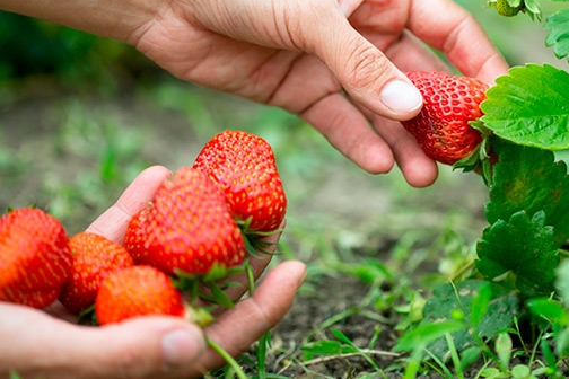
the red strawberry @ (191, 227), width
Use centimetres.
About 4.2 cm
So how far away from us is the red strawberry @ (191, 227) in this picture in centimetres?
About 44.4 cm
